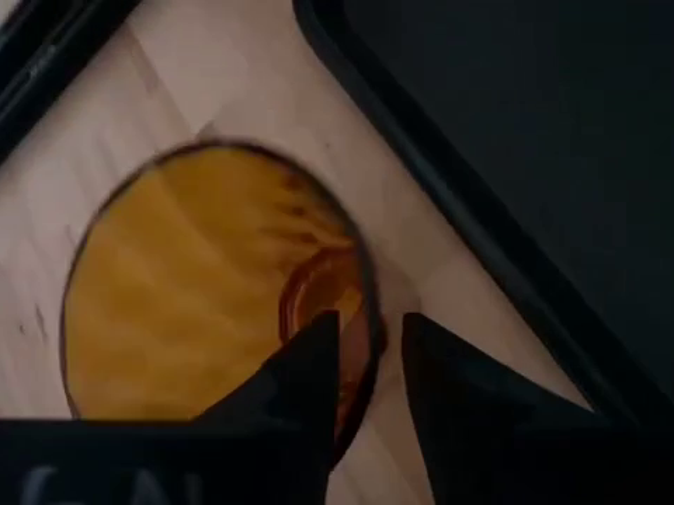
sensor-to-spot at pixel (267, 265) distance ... 9.1 inches
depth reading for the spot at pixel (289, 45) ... 9.8 inches
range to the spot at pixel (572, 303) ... 6.7 inches
